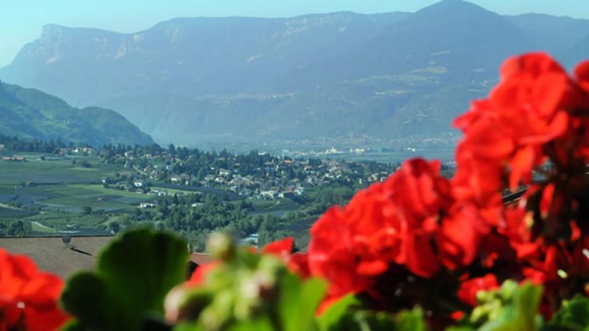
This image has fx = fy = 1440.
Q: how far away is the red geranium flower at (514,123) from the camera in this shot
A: Depth: 88.1 centimeters.
